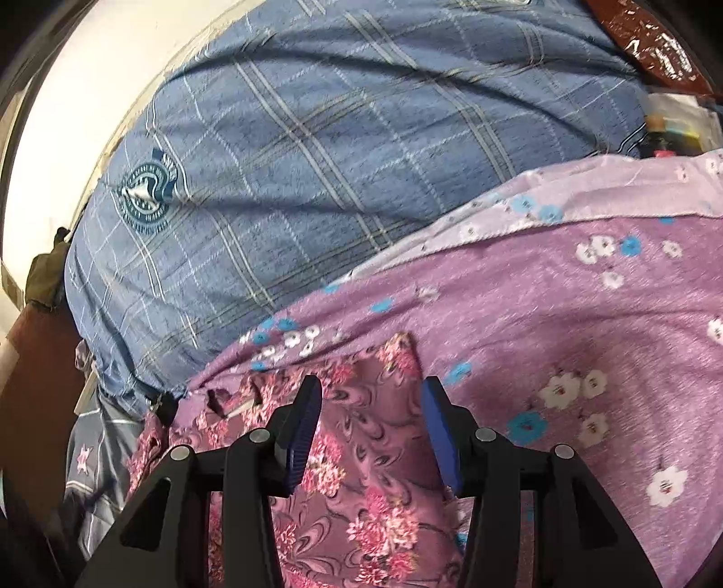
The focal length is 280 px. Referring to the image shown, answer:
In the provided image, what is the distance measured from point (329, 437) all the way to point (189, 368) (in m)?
0.32

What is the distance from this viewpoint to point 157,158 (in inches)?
9.81

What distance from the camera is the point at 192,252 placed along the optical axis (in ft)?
0.99

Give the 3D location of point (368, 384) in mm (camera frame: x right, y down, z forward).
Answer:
(2, 56, 200)

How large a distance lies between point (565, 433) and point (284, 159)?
0.32 metres

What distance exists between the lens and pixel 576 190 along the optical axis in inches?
6.51

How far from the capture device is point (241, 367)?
31.3 centimetres

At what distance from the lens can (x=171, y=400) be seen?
1.354 feet

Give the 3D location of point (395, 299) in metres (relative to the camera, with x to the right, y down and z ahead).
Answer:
(0.025, -0.008, 0.232)

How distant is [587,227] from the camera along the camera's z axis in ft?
0.53

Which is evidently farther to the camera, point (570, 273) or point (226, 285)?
point (226, 285)

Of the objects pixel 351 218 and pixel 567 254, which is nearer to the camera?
pixel 567 254

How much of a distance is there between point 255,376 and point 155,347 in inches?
9.74

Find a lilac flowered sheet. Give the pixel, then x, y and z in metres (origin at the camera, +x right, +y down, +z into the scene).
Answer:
(587, 316), at (0.140, 0.005, 0.134)

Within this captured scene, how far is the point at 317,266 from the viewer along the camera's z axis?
0.29 m

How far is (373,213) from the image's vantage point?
0.26m

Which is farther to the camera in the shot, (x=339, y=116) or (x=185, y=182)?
(x=185, y=182)

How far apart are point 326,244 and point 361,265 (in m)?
0.04
